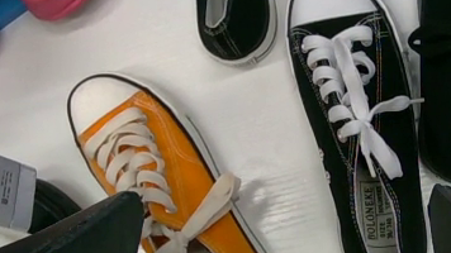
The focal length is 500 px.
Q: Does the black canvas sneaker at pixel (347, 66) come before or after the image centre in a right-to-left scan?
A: before
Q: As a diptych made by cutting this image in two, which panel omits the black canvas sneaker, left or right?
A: left
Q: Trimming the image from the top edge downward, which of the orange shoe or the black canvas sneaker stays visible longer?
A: the orange shoe
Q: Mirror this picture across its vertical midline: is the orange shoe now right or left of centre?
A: right
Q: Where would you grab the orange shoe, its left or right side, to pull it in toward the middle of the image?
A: right
